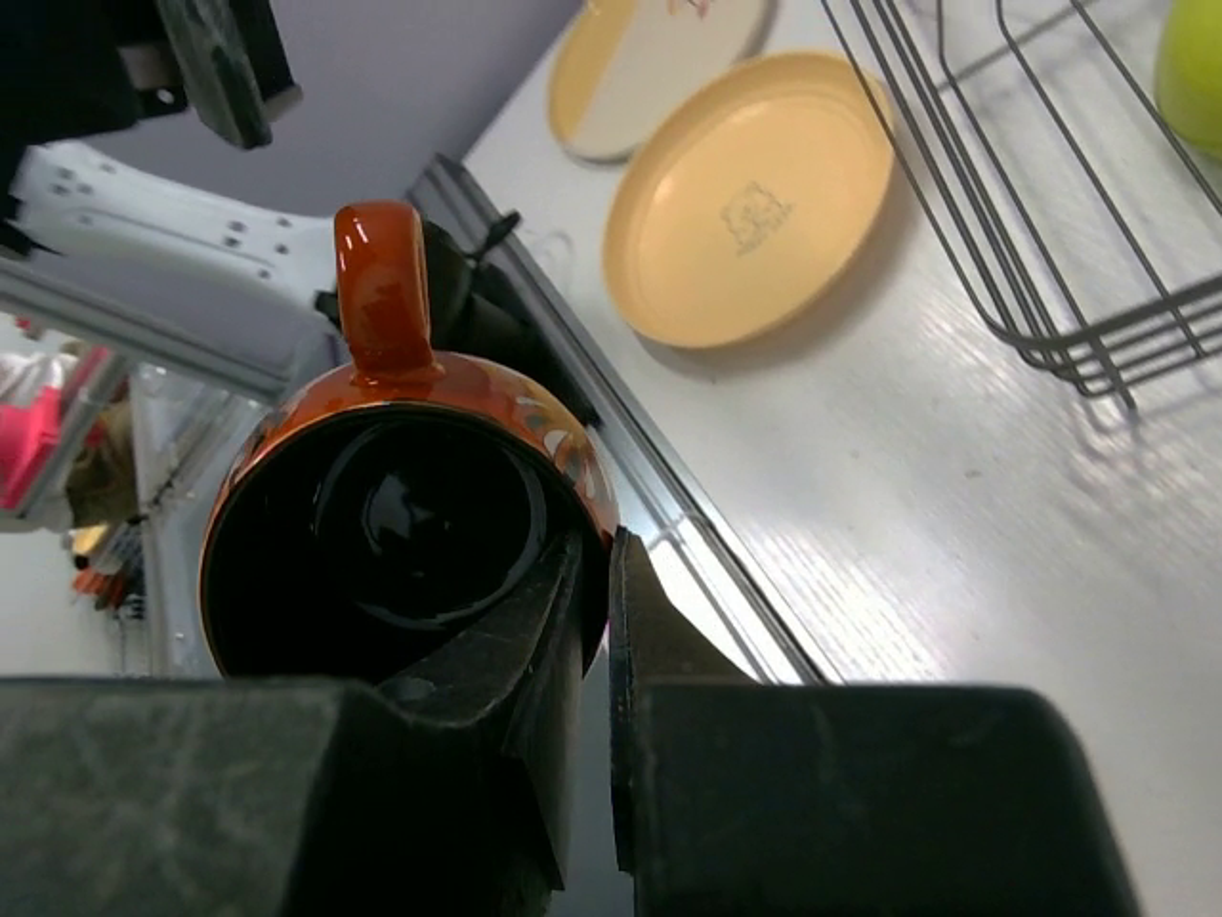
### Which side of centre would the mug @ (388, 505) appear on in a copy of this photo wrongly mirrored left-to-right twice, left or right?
left

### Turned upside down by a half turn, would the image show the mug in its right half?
yes

